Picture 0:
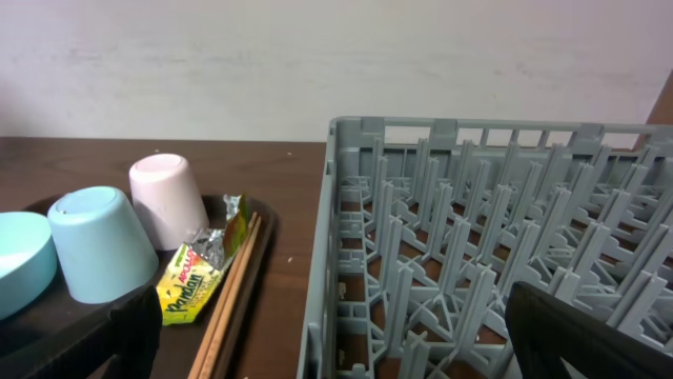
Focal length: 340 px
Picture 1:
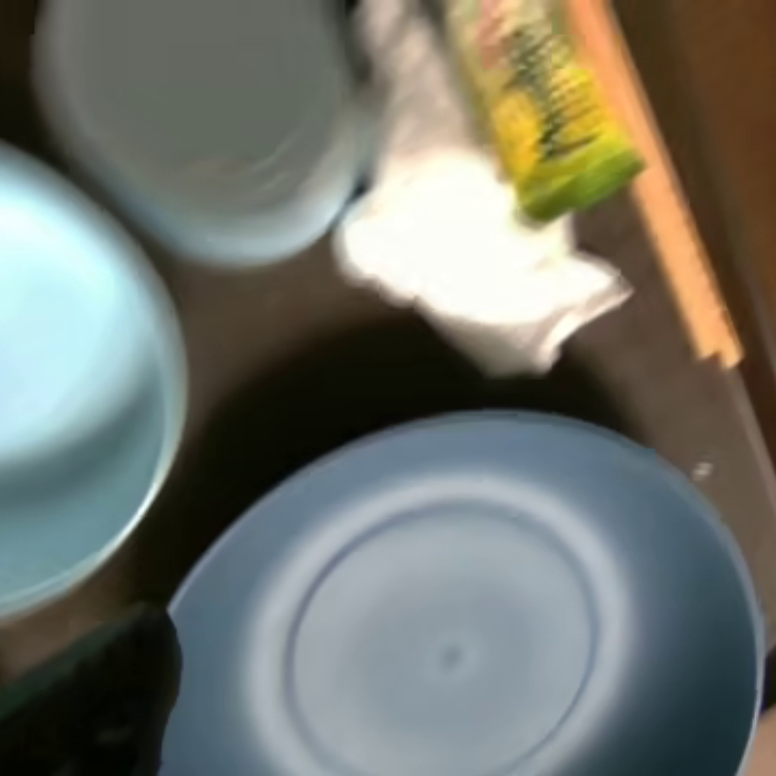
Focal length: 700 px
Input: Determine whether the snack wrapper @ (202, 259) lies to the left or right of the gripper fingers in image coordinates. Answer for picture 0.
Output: left
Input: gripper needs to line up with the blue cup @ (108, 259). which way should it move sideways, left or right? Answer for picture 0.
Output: left
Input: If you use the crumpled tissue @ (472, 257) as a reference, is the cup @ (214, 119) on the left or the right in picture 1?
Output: left
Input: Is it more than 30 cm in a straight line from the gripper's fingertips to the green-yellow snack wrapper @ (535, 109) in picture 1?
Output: No.
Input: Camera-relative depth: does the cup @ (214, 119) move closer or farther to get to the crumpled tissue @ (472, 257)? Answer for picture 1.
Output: farther
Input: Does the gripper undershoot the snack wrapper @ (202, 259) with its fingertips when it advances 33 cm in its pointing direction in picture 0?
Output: No.
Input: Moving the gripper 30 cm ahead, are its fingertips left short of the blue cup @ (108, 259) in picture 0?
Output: No.
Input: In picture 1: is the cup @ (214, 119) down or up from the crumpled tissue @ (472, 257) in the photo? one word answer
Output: up
